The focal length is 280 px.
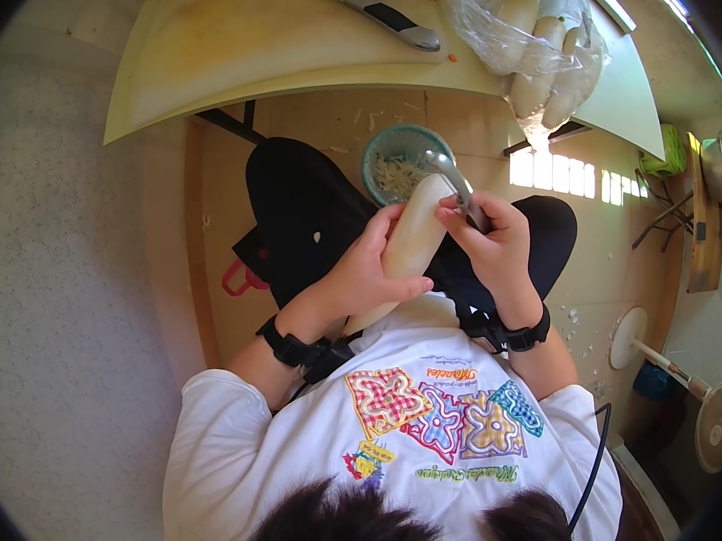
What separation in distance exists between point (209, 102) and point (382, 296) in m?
0.318

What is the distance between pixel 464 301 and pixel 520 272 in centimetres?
15.4

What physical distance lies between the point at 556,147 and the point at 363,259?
116.7 centimetres

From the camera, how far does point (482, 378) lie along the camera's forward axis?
0.248 meters

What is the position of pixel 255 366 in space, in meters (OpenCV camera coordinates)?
(-0.124, 0.114, 0.298)

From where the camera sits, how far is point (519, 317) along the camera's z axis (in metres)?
0.262

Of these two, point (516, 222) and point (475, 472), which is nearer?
point (475, 472)

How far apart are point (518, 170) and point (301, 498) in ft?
3.898

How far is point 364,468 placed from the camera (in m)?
0.168

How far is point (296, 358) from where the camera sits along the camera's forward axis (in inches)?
11.97

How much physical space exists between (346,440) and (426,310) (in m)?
0.205

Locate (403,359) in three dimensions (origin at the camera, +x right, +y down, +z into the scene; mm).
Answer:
(46, 95, 282)

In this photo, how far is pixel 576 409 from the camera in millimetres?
223

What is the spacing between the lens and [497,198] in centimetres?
23.0

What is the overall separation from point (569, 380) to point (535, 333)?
113mm

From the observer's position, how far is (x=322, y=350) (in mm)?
317

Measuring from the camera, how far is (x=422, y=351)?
295 millimetres

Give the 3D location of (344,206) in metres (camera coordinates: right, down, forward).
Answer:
(-0.028, -0.111, 0.475)

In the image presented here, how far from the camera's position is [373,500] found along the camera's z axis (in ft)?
0.458
